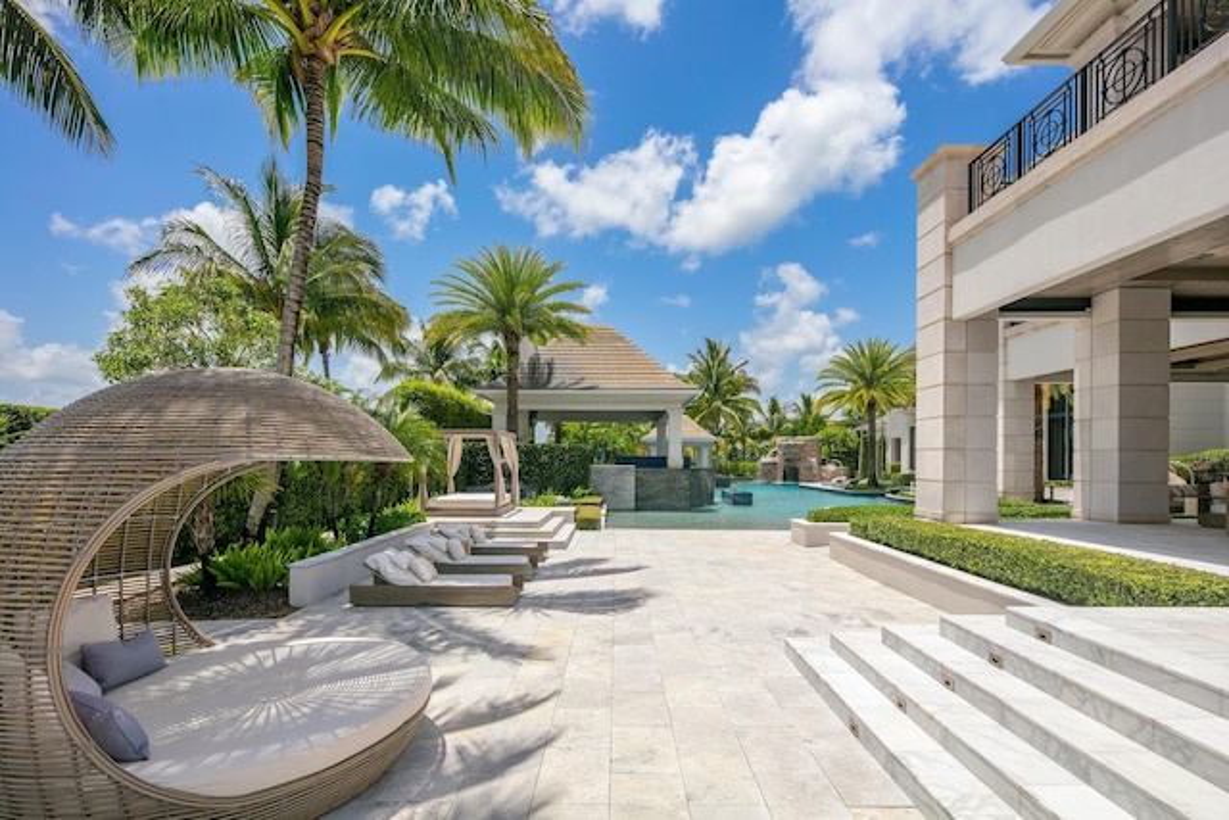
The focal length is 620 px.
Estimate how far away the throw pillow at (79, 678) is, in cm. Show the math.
Opposite edges: (62, 663), (101, 696)
Real size: about 31.5 cm
Apparent size = sqrt((101 - 62)^2 + (696 - 663)^2) = 51 px
Distance = focal length * real size / apparent size = 620 * 31.5 / 51 = 382.9 cm
